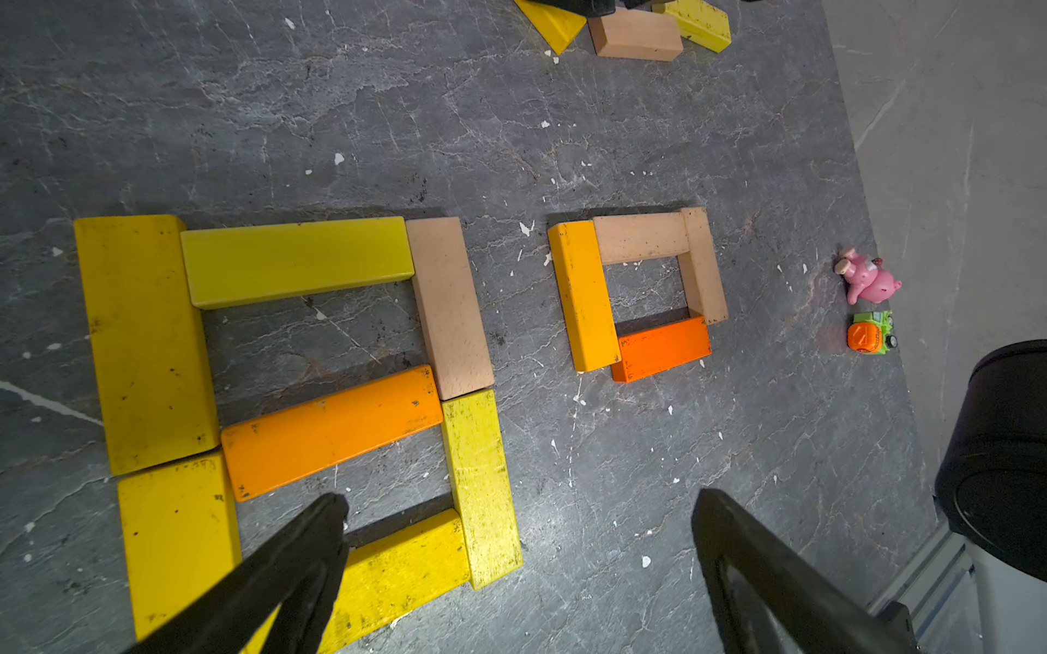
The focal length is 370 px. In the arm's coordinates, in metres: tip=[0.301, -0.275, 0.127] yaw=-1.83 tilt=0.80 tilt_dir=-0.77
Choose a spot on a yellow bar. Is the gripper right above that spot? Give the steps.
Yellow bar: at (474, 450)
Spot straight below the gripper: (426, 456)
Error right in the image ≈ 0.021 m
Error up in the image ≈ 0.002 m
Image right, in the arm's axes = (cos(yaw), sin(yaw)) = (cos(-1.83), sin(-1.83)) = (-0.256, -0.967)
Image up, in the arm's axes = (-sin(yaw), cos(yaw)) = (0.967, -0.256)
Move = error right × image right + error up × image up = 0.021 × (-0.256, -0.967) + 0.002 × (0.967, -0.256) = (-0.003, -0.021) m
New position = tip + move = (0.301, -0.275) + (-0.003, -0.021) = (0.298, -0.296) m
Length of the move = √((-0.003)² + (-0.021)²) = 0.021 m
Lined up (within 0.02 m)? 0.021 ≥ 0.02, so no
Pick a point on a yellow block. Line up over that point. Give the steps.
Yellow block: at (270, 262)
Spot straight below the gripper: (426, 456)
Error right in the image ≈ -0.076 m
Error up in the image ≈ 0.082 m
Image right, in the arm's axes = (cos(yaw), sin(yaw)) = (cos(-1.83), sin(-1.83)) = (-0.256, -0.967)
Image up, in the arm's axes = (-sin(yaw), cos(yaw)) = (0.967, -0.256)
Move = error right × image right + error up × image up = -0.076 × (-0.256, -0.967) + 0.082 × (0.967, -0.256) = (0.099, 0.053) m
New position = tip + move = (0.301, -0.275) + (0.099, 0.053) = (0.400, -0.222) m
Length of the move = √(0.099² + 0.053²) = 0.112 m
Lined up already (within 0.02 m)? 0.112 ≥ 0.02, so no
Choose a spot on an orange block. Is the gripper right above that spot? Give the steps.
Orange block: at (296, 441)
Spot straight below the gripper: (426, 456)
Error right in the image ≈ -0.059 m
Error up in the image ≈ 0.011 m
Image right, in the arm's axes = (cos(yaw), sin(yaw)) = (cos(-1.83), sin(-1.83)) = (-0.256, -0.967)
Image up, in the arm's axes = (-sin(yaw), cos(yaw)) = (0.967, -0.256)
Move = error right × image right + error up × image up = -0.059 × (-0.256, -0.967) + 0.011 × (0.967, -0.256) = (0.026, 0.054) m
New position = tip + move = (0.301, -0.275) + (0.026, 0.054) = (0.327, -0.221) m
Length of the move = √(0.026² + 0.054²) = 0.060 m
Lined up (within 0.02 m)? 0.060 ≥ 0.02, so no
